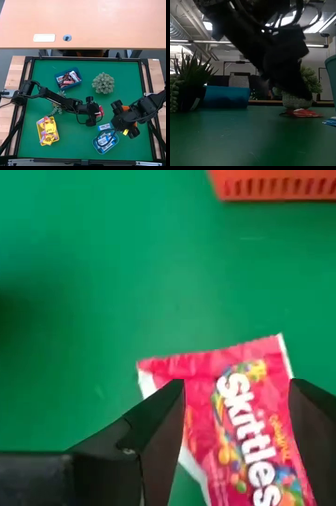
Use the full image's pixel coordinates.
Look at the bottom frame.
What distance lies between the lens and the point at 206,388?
145 millimetres

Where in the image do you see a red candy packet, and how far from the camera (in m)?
[237, 417], 0.135 m

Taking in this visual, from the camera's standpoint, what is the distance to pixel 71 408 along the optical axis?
15.5cm

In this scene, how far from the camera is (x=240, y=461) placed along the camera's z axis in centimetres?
12.6

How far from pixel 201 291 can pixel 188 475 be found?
9.7 centimetres

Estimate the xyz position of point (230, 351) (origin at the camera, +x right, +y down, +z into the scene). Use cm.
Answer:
(3.2, 0.7, 15.1)

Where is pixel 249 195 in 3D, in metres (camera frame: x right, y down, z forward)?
(0.054, -0.094, 0.195)

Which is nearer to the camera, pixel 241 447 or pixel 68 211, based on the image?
pixel 241 447

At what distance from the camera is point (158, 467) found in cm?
7.2

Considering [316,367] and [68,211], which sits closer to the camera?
[316,367]

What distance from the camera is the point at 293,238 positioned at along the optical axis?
17.7 cm

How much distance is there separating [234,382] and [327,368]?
44mm

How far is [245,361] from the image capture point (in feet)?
0.482

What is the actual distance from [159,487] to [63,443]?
8.8 centimetres

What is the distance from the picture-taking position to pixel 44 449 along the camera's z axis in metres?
0.148

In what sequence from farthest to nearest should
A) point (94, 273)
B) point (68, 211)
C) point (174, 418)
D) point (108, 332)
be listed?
point (68, 211) > point (94, 273) > point (108, 332) > point (174, 418)

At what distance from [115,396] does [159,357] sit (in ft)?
0.095

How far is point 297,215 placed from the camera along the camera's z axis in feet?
0.607
